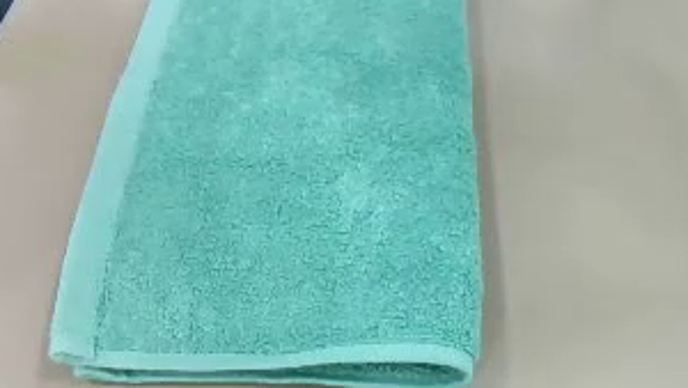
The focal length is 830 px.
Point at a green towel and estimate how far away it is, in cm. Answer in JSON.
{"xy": [280, 230], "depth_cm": 35.8}
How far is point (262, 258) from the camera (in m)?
0.35
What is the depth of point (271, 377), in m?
0.32
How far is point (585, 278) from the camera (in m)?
0.36
